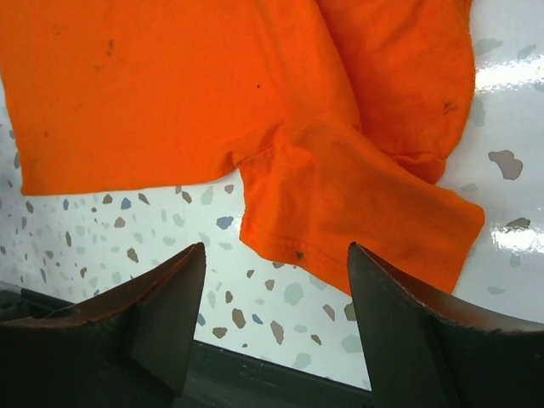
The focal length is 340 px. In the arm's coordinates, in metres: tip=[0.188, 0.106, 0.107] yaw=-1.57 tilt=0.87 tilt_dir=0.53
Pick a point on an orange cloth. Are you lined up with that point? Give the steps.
Orange cloth: at (131, 93)
Going straight down, the gripper lands at: (344, 218)
Gap right in the image ≈ -0.219 m
Gap up in the image ≈ 0.100 m
Image right, in the arm's axes = (cos(yaw), sin(yaw)) = (cos(-1.57), sin(-1.57)) = (0.001, -1.000)
Image up, in the arm's axes = (-sin(yaw), cos(yaw)) = (1.000, 0.001)
Move = gap right * image right + gap up * image up = -0.219 * (0.001, -1.000) + 0.100 * (1.000, 0.001) = (0.100, 0.219) m
New position = tip + move = (0.188, 0.106) + (0.100, 0.219) = (0.288, 0.325) m
Distance to move = sqrt(0.100^2 + 0.219^2) = 0.241 m
Lined up (within 0.02 m)? 0.241 >= 0.02, so no
